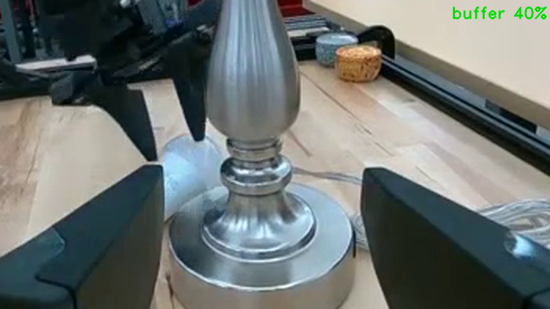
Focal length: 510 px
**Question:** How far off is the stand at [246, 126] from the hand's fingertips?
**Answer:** approximately 18.5 cm

